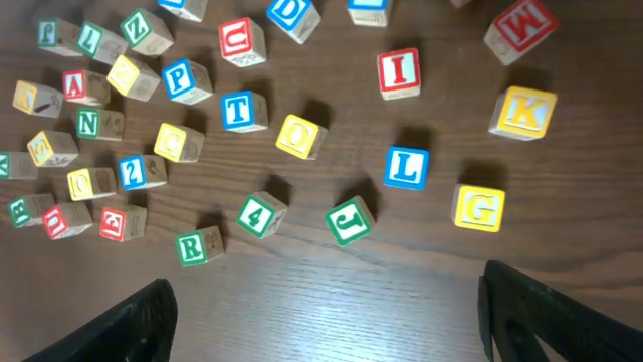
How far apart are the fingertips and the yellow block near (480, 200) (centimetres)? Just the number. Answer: 18.1
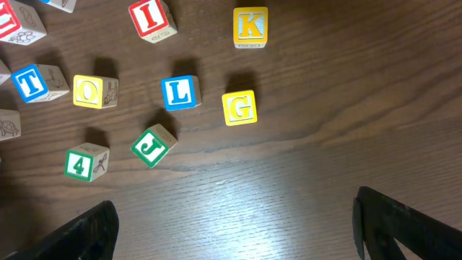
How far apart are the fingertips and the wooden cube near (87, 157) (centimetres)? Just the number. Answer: 20.5
